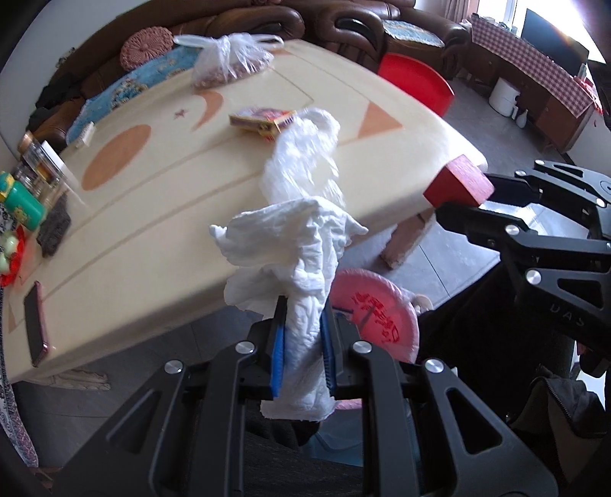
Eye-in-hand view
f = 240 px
Measured point to point, the crumpled white paper towel at pixel (294,249) and the red box at pixel (458,182) are 0.09 metres apart.
The estimated distance from the spot at pixel (113,186) to the spot at pixel (127,160) is 0.07 metres.
The z-distance from the camera to the crumpled white paper towel at pixel (294,249) is 0.10 metres.
The z-distance from the camera to the red box at pixel (458,182) is 0.10 metres.
